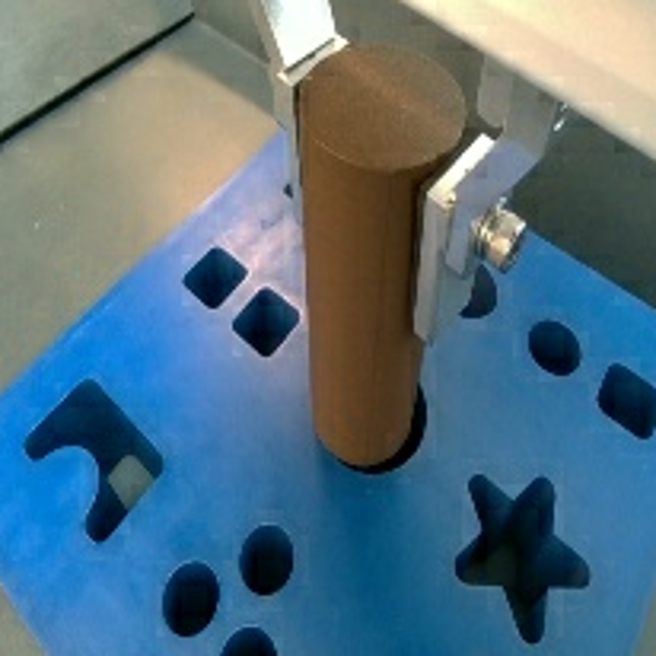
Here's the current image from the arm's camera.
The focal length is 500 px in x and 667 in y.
How far does the surface at (654, 495) lie from the point of view of this shot, in cm? Return JSON. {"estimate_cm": 17.4}
For the log: distance between the surface at (33, 224) and the surface at (654, 141), in cm? Return JSON. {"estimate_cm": 35.0}
Depth of the surface at (33, 224) from the viewer, in cm? Return JSON. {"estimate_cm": 32.6}
Please tell me the depth of the surface at (224, 33) as seen from the camera. Use cm. Return JSON. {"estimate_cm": 42.9}
Quick one: depth of the surface at (406, 574), in cm? Return JSON. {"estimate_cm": 16.3}
